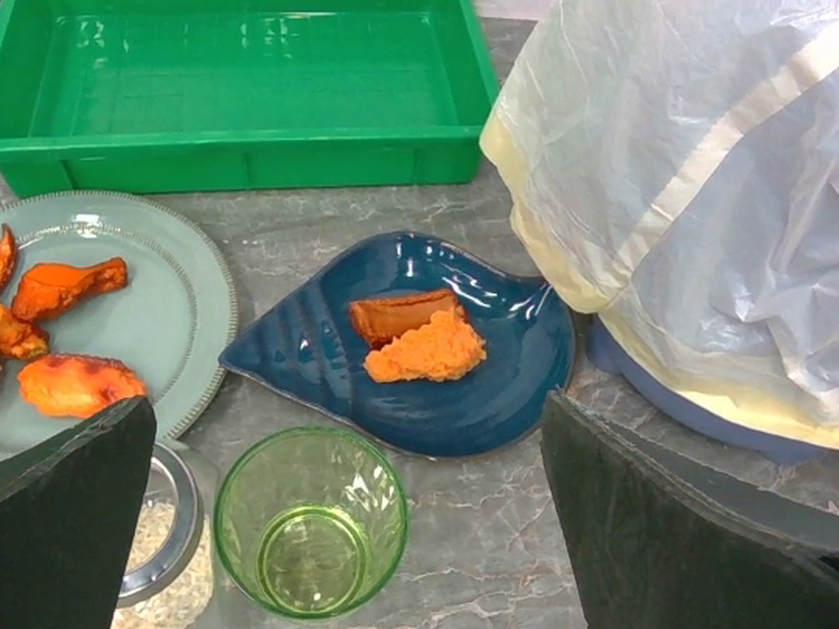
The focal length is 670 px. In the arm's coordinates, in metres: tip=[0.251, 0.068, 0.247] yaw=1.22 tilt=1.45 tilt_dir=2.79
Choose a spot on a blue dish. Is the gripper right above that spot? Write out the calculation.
Blue dish: at (302, 350)
Spot straight below the gripper: (332, 609)
Offset right in the picture: about -0.020 m
Offset up in the picture: about 0.148 m
Picture right, in the arm's axes = (cos(yaw), sin(yaw)) = (cos(1.22), sin(1.22)) = (0.344, 0.939)
Picture up, in the arm's axes = (-sin(yaw), cos(yaw)) = (-0.939, 0.344)
Move = offset right * picture right + offset up * picture up = -0.020 * (0.344, 0.939) + 0.148 * (-0.939, 0.344) = (-0.146, 0.032) m
New position = tip + move = (0.251, 0.068) + (-0.146, 0.032) = (0.105, 0.100) m
Distance to move = sqrt((-0.146)^2 + 0.032^2) = 0.149 m
Lined up (within 0.02 m)? 0.149 >= 0.02, so no
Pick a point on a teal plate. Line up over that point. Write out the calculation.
Teal plate: at (159, 323)
Spot straight below the gripper: (332, 609)
Offset right in the picture: about -0.113 m
Offset up in the picture: about 0.169 m
Picture right, in the arm's axes = (cos(yaw), sin(yaw)) = (cos(1.22), sin(1.22)) = (0.344, 0.939)
Picture up, in the arm's axes = (-sin(yaw), cos(yaw)) = (-0.939, 0.344)
Move = offset right * picture right + offset up * picture up = -0.113 * (0.344, 0.939) + 0.169 * (-0.939, 0.344) = (-0.198, -0.048) m
New position = tip + move = (0.251, 0.068) + (-0.198, -0.048) = (0.053, 0.020) m
Distance to move = sqrt((-0.198)^2 + (-0.048)^2) = 0.204 m
Lined up before moving (within 0.02 m)? 0.204 >= 0.02, so no
